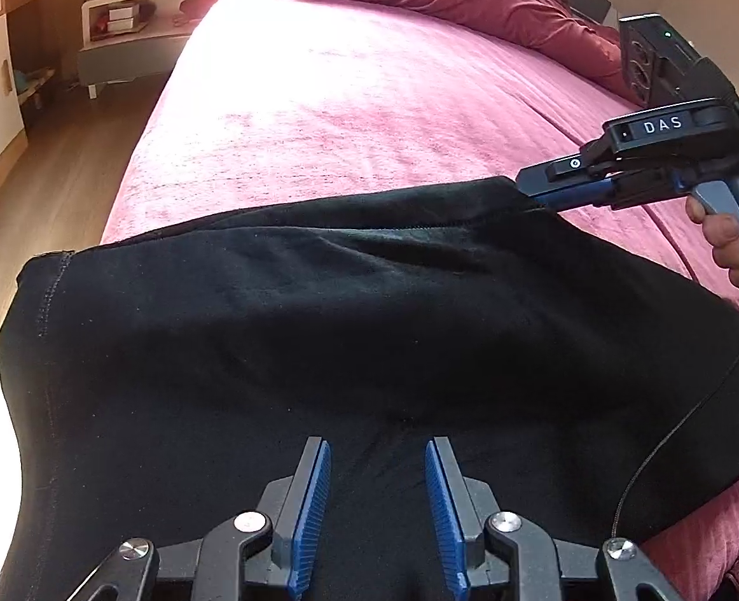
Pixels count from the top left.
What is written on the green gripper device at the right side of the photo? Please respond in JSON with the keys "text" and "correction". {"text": "DAS", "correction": "The gripper device at the right is black with blue parts, not green."}
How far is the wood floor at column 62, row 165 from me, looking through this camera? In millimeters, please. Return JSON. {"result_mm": 877}
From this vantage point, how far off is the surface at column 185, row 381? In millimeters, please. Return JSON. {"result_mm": 144}
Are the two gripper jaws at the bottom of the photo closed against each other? No, they are apart.
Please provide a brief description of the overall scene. A dark piece of fabric, which appears to be a garment, is spread over a pink covered surface in an indoor room. A handheld gripper on the right is pinching the upper edge of the fabric, while the two jaws of another gripper are visible in the foreground. A floor and some furniture can be seen in the background at the upper left.
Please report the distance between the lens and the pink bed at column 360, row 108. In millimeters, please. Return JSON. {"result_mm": 346}
